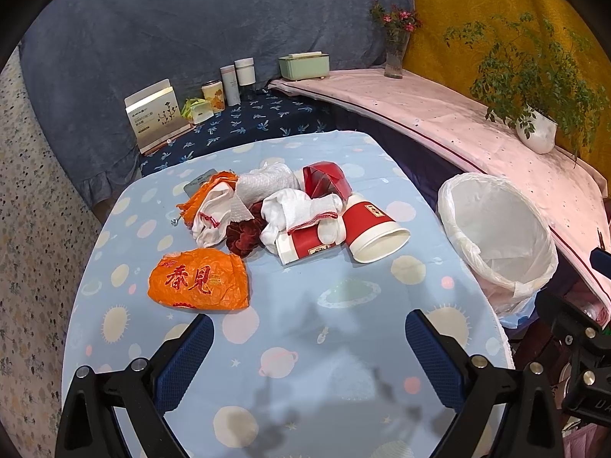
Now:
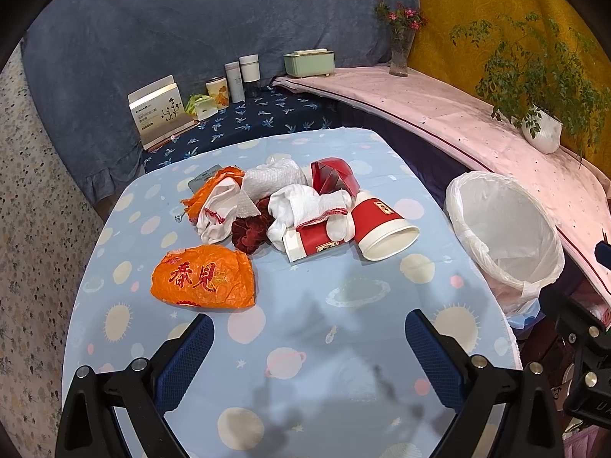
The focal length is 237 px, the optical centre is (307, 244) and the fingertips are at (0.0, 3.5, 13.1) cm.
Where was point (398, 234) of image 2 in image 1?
[389, 236]
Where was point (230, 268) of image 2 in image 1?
[224, 271]
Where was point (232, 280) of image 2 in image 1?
[226, 282]
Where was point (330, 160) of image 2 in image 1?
[322, 164]
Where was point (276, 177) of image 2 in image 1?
[269, 182]
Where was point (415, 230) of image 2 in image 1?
[406, 233]
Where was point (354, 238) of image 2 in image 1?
[345, 241]
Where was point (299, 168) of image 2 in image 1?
[291, 173]
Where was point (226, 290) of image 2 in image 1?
[220, 292]
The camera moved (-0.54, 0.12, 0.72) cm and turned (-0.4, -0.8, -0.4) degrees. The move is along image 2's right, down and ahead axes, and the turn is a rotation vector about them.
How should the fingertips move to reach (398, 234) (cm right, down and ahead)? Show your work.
Same point in image 1: (389, 236)
Lens distortion: small
Without the rotation = (389, 236) rotated by (0.4, 0.8, 0.4) degrees = (393, 235)
Parallax in x = 393 − 398 = -5 px, too small to triangulate
Depth ≈ 28.0 cm
Right of the camera ≈ 11.3 cm
Down from the camera ≈ -1.3 cm
Offset = (right, down, depth) − fingertips = (11.3, -1.3, 28.0) − (0.0, 3.5, 13.1) = (11.3, -4.8, 14.9) cm
Between the fingers? no
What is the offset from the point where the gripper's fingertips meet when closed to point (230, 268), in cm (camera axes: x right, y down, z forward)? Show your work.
Same point in image 1: (224, 271)
Lens distortion: small
Without the rotation = (224, 271) rotated by (0.4, 0.8, 0.4) degrees = (228, 269)
Parallax in x = 228 − 230 = -2 px, too small to triangulate
Depth ≈ 26.5 cm
Right of the camera ≈ -9.0 cm
Down from the camera ≈ 2.9 cm
Offset = (right, down, depth) − fingertips = (-9.0, 2.9, 26.5) − (0.0, 3.5, 13.1) = (-9.0, -0.6, 13.4) cm
Between the fingers? no
